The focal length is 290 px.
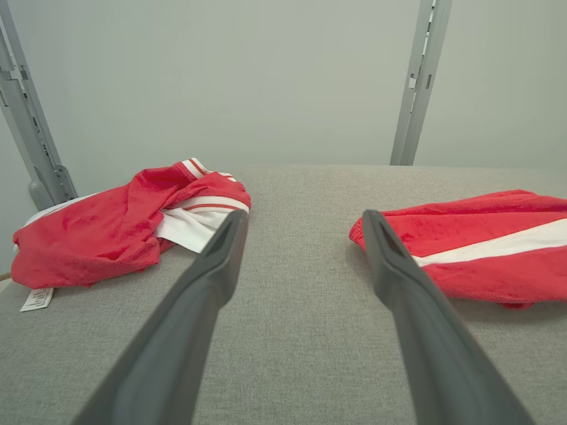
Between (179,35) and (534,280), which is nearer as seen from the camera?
(534,280)

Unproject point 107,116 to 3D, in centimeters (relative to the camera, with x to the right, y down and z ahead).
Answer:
(-47.2, -25.9, 77.5)

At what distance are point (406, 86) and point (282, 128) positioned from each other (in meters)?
0.345

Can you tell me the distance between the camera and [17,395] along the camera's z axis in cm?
20.4

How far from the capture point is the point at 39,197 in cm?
72.8

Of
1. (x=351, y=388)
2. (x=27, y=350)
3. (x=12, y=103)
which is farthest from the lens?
(x=12, y=103)

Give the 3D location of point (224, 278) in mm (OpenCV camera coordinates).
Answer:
(-16, 18, 82)

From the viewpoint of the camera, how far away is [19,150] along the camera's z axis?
0.674 meters

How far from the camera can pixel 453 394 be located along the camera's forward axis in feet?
0.172

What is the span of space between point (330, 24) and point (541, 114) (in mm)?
658

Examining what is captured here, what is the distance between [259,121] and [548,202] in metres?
0.654

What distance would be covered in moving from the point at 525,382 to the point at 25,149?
983 mm

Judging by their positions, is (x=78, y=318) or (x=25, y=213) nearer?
(x=78, y=318)

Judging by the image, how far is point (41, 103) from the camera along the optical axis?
2.471 ft

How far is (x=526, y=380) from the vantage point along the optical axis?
0.206m

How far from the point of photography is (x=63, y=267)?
0.261 m

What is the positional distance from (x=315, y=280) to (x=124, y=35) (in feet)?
2.456

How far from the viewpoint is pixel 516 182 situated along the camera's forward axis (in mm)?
471

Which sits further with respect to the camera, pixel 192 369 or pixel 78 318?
pixel 78 318

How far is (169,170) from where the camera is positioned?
1.122 feet

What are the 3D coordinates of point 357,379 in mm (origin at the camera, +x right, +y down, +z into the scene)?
(54, 123, 211)

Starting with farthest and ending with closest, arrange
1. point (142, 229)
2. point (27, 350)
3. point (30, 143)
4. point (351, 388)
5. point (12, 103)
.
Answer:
1. point (30, 143)
2. point (12, 103)
3. point (142, 229)
4. point (27, 350)
5. point (351, 388)

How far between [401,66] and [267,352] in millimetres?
752
